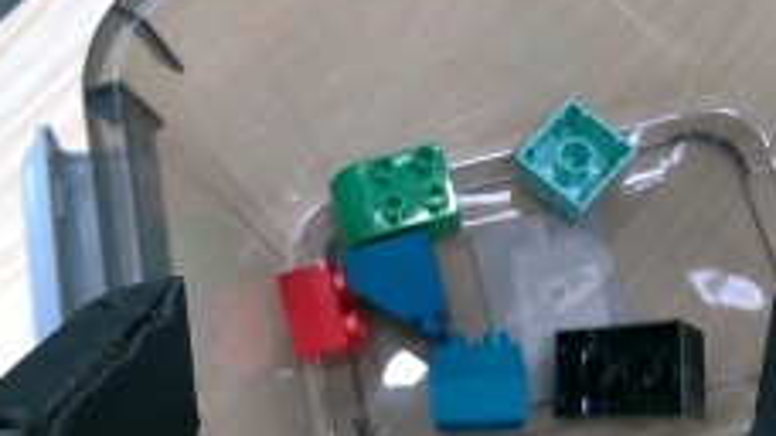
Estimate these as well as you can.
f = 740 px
Quick question, how long is the black brick (metres)?
Answer:
0.049 metres.
How wide is the black brick where the fingers would close on it (metres)?
Answer:
0.031 metres.
What distance separates the black brick from the camera (metres)?
Answer:
0.250 metres.
